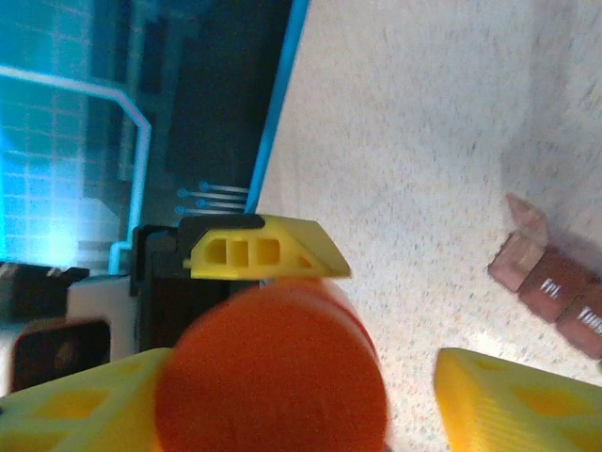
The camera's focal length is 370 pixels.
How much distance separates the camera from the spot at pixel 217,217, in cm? Roughly 15.1cm.
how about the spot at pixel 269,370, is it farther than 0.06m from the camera yes
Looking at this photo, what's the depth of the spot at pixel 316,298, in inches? Roughly 3.1in from the viewpoint.
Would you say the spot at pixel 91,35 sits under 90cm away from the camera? yes
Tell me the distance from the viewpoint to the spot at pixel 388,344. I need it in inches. Close to 15.1in.
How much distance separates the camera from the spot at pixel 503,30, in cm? Depth: 29.3cm.
